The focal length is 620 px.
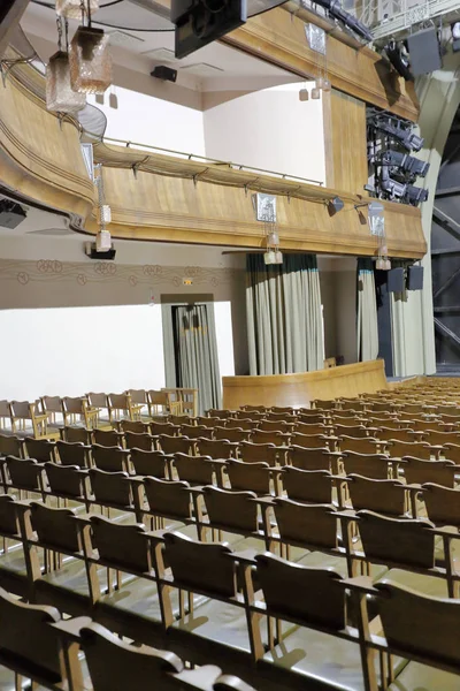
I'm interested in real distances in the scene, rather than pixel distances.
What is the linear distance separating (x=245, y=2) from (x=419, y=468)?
287cm

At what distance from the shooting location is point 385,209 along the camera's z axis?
13.6m

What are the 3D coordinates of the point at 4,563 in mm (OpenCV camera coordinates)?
(-1297, 1251, 3557)

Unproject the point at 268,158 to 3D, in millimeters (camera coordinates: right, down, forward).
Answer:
(761, -3689, 12234)

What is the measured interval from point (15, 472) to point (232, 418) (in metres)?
3.54

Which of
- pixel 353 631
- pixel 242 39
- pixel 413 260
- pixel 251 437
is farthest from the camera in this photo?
pixel 413 260

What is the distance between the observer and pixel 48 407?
8.18 meters

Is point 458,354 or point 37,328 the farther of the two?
point 458,354

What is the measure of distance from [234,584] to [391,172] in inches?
529

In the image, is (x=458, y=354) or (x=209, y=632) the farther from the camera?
(x=458, y=354)

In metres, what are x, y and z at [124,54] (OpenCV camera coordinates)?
(-1.82, -5.03, 10.73)

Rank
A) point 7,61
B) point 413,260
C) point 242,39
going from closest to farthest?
point 7,61
point 242,39
point 413,260

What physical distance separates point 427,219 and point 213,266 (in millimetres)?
6758

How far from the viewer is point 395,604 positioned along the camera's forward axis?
6.52 ft

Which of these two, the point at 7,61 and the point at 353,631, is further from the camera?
the point at 7,61

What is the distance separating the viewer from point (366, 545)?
2834 mm

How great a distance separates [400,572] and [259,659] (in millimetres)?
1190

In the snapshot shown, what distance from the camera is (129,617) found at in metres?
2.75

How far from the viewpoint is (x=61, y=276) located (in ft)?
29.8

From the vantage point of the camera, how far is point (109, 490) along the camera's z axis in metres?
3.89

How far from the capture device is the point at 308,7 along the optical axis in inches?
469

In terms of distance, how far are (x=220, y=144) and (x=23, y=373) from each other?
6423 mm

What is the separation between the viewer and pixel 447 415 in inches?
295
